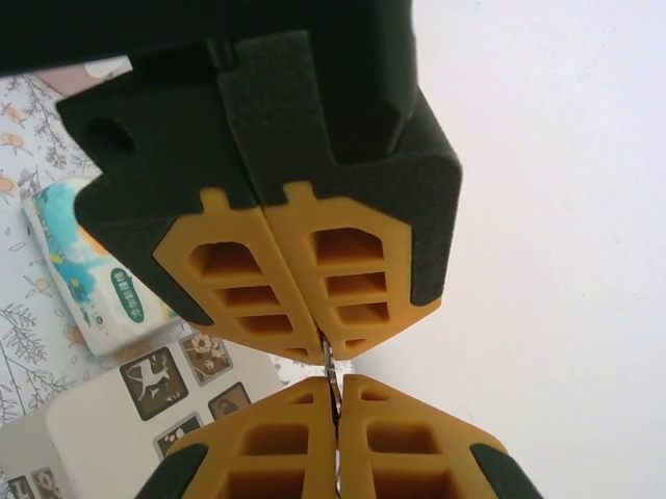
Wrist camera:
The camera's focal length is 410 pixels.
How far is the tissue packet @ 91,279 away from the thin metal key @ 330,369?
About 28.2cm

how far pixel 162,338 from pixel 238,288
About 35.0cm

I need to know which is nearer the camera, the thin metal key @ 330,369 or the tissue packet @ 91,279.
The thin metal key

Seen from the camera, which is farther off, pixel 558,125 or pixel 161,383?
Pixel 558,125

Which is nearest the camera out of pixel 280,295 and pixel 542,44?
Pixel 280,295

